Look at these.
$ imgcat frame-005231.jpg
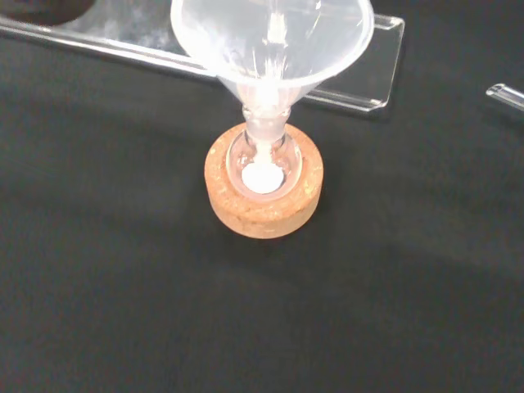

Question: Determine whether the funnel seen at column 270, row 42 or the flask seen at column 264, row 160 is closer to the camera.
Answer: The funnel sits closer.

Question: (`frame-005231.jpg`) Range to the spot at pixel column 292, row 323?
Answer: The depth is 12.3 inches.

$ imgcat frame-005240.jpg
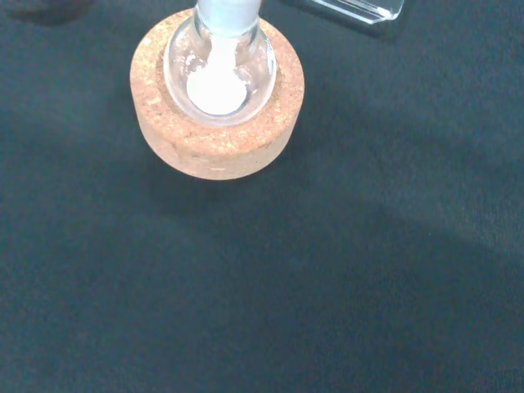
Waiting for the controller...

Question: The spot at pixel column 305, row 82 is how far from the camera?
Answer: 10.6 inches.

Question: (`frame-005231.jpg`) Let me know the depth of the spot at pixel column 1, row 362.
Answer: Its depth is about 11.8 inches.

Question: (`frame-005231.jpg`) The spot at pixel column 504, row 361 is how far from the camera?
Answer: Roughly 11.9 inches.

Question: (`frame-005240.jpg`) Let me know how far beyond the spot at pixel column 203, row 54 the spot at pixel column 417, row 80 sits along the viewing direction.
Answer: By about 2.7 inches.

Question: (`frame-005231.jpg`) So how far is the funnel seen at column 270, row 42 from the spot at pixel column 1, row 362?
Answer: Estimated: 9.6 inches.

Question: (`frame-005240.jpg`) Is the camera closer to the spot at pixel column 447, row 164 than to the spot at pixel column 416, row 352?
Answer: Nope.

